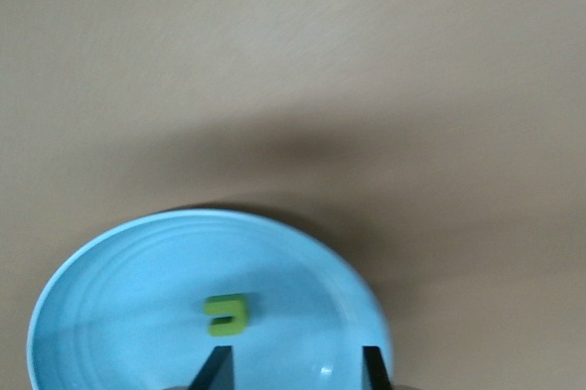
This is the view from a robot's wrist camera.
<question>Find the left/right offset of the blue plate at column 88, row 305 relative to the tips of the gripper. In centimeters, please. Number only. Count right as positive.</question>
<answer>-11.8</answer>
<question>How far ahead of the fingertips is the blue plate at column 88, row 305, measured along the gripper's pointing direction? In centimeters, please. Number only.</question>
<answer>4.8</answer>
